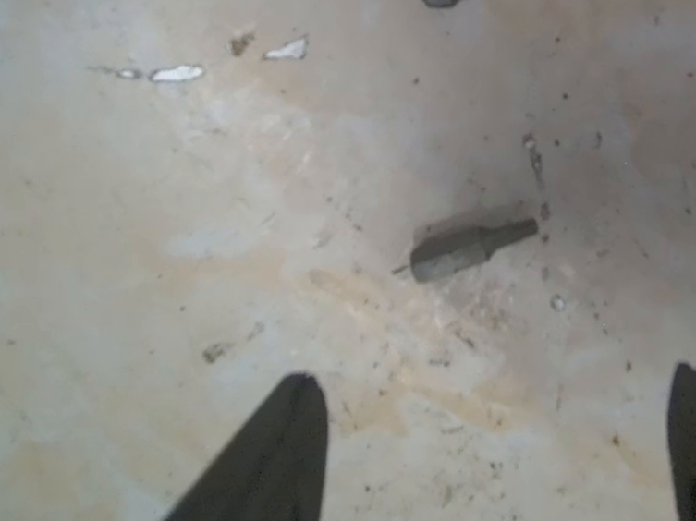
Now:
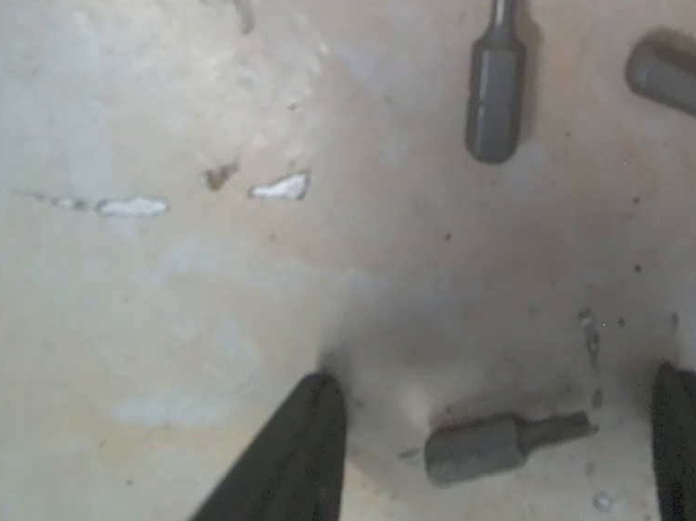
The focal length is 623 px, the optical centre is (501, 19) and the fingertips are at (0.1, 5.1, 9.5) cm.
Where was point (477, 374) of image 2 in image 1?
[448, 196]
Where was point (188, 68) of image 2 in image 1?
out of view
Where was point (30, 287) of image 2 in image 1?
[102, 146]
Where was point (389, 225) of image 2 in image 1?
[371, 75]
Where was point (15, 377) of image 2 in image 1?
[91, 223]
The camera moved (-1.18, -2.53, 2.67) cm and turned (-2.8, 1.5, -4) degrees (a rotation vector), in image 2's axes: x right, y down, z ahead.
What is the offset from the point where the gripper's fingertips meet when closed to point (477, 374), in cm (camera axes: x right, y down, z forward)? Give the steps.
In image 1: (448, 196)
Lens distortion: small
Corrected for the turn = (448, 196) rotated by (2.8, -1.5, 4) degrees = (421, 159)
Parallax in y = 159 − 374 = -215 px
Pixels from centre = 159 − 19 = 140 px
Depth = (focal length × move down − pixels from centre × move ahead) / parallax = (623 × (-2.53) − 140 × 2.67) / (-215) = (-1576.19 − 373.8) / (-215) = -1949.99 / (-215) = 9.1 cm
Right of the camera ≈ -0.3 cm
Down from the camera ≈ 4.8 cm
From the fingertips = (right, down, depth) − fingertips = (-0.3, 4.8, 9.1) − (0.1, 5.1, 9.5) = (-0.4, -0.3, -0.4) cm
Between the fingers? yes
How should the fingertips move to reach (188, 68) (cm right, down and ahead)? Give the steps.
In image 1: out of view, so can't triangulate
Depth ≈ 8.4 cm
Right of the camera = (x − centre x) × depth / focal length = (188 − 501) × 8.4 / 623 = -4.2 cm
Down from the camera = (y − centre y) × depth / focal length = (68 − 19) × 8.4 / 623 = 0.7 cm
From the fingertips = (right, down, depth) − fingertips = (-4.2, 0.7, 8.4) − (0.1, 5.1, 9.5) = (-4.3, -4.4, -1.1) cm
Between the fingers? no
